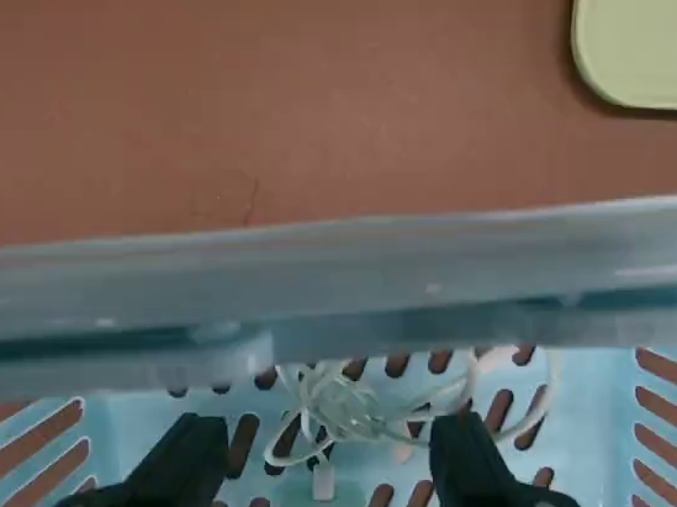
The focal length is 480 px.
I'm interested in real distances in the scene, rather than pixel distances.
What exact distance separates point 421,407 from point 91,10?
243mm

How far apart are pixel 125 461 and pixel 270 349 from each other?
0.23 metres

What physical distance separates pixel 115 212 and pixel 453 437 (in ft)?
0.62

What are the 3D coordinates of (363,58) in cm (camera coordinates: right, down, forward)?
(1.2, -9.0, 22.4)

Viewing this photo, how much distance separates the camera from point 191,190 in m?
0.23

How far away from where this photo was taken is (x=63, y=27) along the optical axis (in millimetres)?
223

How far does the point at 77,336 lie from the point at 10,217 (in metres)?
0.21

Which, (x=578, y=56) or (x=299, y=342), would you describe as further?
(x=578, y=56)

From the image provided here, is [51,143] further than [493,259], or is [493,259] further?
[51,143]

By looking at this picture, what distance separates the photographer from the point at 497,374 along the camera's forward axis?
0.24 metres

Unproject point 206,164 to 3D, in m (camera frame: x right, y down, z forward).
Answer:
(-0.062, -0.042, 0.229)

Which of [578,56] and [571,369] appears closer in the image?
[578,56]

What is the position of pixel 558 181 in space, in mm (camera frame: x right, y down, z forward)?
(108, -35, 230)

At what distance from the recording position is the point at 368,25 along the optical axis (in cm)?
22.3

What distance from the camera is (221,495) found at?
0.812 ft

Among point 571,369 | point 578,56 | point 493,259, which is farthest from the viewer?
point 571,369

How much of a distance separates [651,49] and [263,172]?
0.19 m

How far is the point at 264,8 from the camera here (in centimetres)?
22.2

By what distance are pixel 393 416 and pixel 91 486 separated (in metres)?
0.15

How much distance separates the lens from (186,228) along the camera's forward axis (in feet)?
0.76

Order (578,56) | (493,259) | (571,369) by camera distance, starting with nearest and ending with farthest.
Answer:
1. (493,259)
2. (578,56)
3. (571,369)

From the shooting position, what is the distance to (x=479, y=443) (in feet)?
0.38

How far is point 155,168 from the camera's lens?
0.23 m
